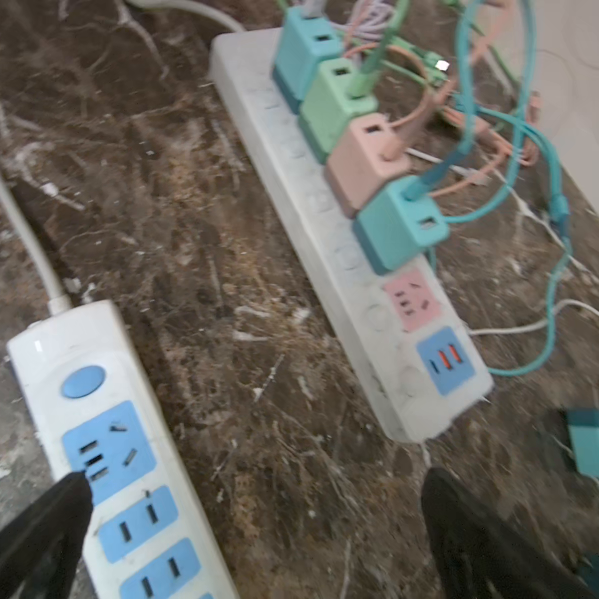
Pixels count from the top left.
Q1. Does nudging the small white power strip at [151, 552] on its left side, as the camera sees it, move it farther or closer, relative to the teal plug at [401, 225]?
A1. Closer

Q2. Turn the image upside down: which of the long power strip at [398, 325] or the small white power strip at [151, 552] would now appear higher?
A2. The small white power strip

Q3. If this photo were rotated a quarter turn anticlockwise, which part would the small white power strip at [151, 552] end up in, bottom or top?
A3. Bottom

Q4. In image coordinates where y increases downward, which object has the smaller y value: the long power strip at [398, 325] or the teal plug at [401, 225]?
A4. The teal plug

